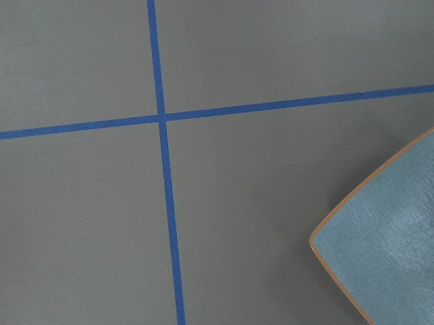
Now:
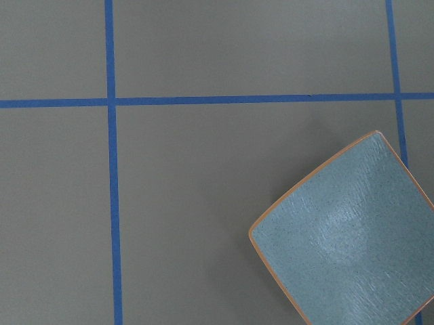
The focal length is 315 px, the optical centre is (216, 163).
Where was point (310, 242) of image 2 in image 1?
[375, 247]
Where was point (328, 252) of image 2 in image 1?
[396, 258]
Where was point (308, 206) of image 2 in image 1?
[370, 210]
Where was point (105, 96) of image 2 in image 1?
[155, 113]
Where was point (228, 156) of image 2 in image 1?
[279, 163]
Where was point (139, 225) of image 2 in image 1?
[196, 237]
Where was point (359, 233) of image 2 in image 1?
[429, 236]
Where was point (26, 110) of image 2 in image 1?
[84, 133]
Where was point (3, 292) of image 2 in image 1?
[74, 306]
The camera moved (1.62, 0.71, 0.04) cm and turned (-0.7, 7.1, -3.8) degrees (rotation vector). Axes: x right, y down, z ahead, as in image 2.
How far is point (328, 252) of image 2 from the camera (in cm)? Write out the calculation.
In image 1: (396, 258)
Lens distortion: small
Without the rotation = (396, 258) rotated by (0.7, -7.1, 3.8) degrees = (341, 258)
Parallax in x = 341 - 328 = 13 px
Pixels from centre = 341 - 216 = 125 px
Depth = (focal length · move right - pixels from centre · move ahead) / parallax = (315 · 1.62 - 125 · 0.04) / 13 = (510.3 - 5) / 13 = 505.3 / 13 = 38.9 cm
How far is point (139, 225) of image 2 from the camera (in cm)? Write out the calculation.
In image 1: (196, 237)
Lens distortion: small
Without the rotation = (196, 237) rotated by (0.7, -7.1, 3.8) degrees = (152, 231)
Parallax in x = 152 - 139 = 13 px
Pixels from centre = 152 - 216 = -64 px
Depth = (focal length · move right - pixels from centre · move ahead) / parallax = (315 · 1.62 - (-64) · 0.04) / 13 = (510.3 - (-2.56)) / 13 = 512.86 / 13 = 39.5 cm
